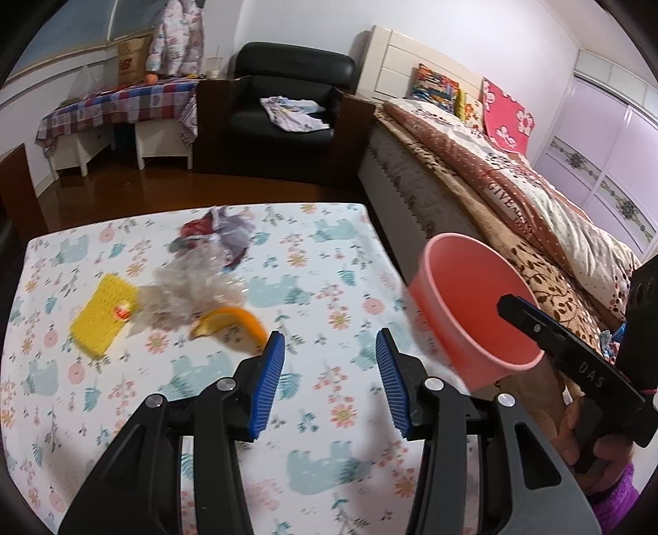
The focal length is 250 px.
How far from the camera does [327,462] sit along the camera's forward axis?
0.148 meters

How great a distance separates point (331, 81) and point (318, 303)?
1677 millimetres

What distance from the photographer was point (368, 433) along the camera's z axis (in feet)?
0.559

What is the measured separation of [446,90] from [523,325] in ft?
6.443

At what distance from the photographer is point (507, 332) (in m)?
0.331

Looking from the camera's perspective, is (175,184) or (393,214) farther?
(175,184)

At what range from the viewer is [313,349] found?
21.4cm

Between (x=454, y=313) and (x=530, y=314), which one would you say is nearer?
(x=530, y=314)

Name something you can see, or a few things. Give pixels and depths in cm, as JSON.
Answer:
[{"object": "worktop", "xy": [329, 263], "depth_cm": 29.0}]

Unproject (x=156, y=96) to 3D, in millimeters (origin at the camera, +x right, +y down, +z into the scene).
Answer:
(-890, -895, 825)

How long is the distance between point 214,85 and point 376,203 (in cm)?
98.2

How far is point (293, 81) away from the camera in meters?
1.266

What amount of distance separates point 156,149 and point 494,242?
1639 mm

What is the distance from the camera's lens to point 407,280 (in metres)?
0.863

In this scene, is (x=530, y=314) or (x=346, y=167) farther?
(x=346, y=167)

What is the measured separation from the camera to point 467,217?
579 mm

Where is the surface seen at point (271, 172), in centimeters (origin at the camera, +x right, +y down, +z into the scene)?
(-31.2, -52.9, 125.9)

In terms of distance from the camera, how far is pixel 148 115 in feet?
2.911
